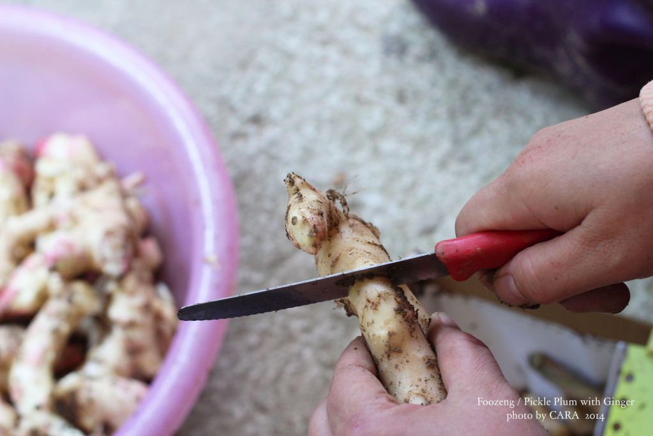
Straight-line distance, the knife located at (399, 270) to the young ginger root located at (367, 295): 0.017 meters.
